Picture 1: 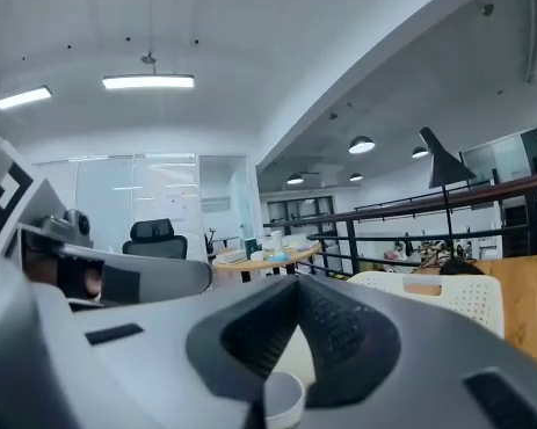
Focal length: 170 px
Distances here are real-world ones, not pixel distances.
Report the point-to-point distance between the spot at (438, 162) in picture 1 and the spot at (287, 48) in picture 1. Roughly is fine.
~2.6 m

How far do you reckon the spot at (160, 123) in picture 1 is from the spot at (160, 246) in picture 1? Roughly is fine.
~2.6 m

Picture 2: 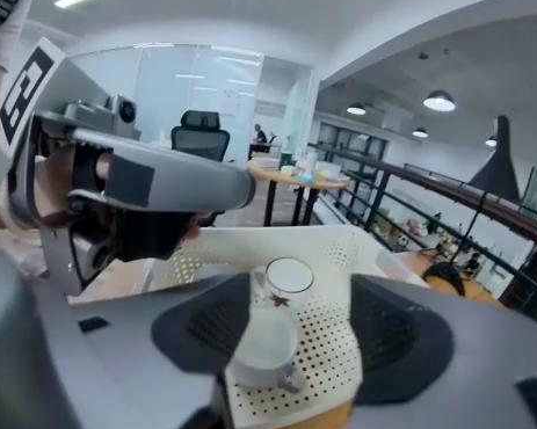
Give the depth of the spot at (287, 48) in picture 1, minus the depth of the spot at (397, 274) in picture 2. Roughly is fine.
1.5 m

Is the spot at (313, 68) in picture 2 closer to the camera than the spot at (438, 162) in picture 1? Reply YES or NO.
NO

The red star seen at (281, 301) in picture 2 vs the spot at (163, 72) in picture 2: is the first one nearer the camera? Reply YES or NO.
YES

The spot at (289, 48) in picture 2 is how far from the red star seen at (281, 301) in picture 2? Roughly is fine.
~3.4 m

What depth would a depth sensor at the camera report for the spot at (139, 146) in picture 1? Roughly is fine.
~2.6 m

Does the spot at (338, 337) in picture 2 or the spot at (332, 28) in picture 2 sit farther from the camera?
The spot at (332, 28) in picture 2

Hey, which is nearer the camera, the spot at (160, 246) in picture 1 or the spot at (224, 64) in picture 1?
The spot at (160, 246) in picture 1

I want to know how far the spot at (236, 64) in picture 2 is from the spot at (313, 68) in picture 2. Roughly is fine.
~1.3 m

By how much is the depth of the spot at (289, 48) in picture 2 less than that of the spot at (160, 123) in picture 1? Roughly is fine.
0.6 m

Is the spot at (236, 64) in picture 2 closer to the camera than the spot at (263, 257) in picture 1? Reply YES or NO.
NO

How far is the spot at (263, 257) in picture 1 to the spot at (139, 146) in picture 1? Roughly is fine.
~2.9 m

